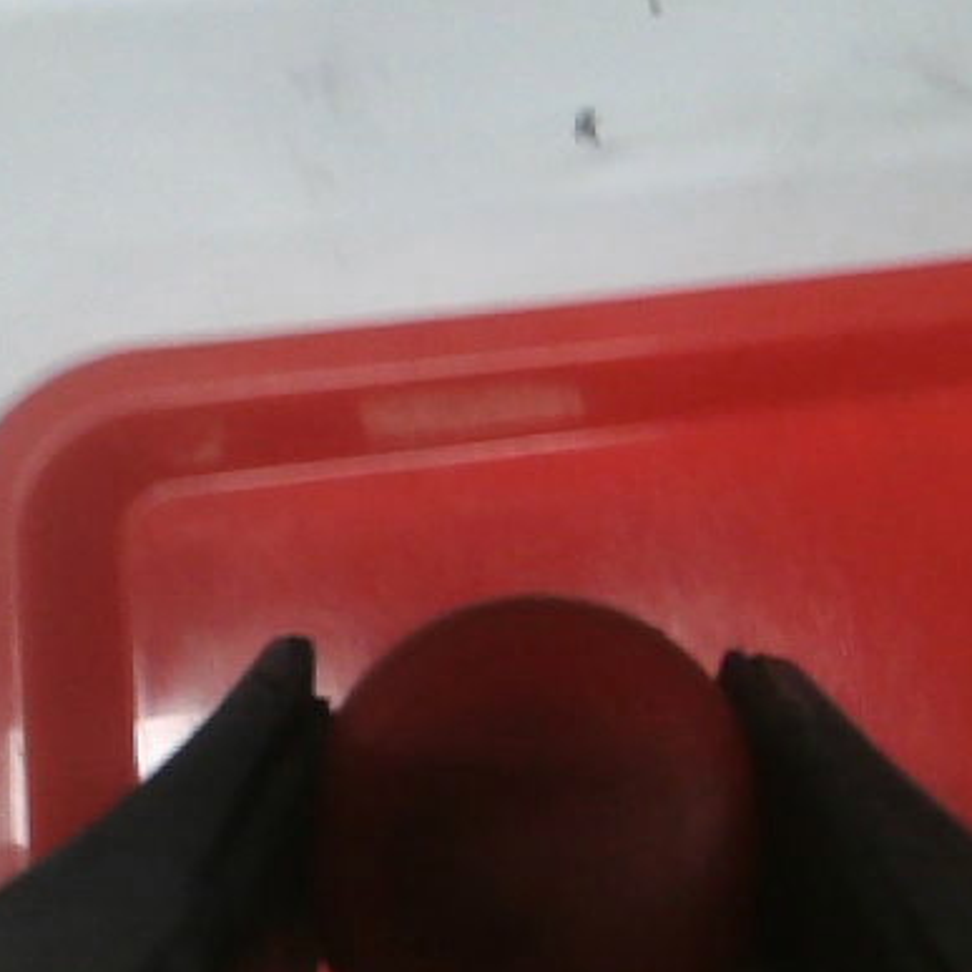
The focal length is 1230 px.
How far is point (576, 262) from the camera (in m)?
0.276
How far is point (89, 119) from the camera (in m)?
0.276
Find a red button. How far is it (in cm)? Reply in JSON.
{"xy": [541, 845], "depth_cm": 9.5}
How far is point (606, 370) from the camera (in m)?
0.243
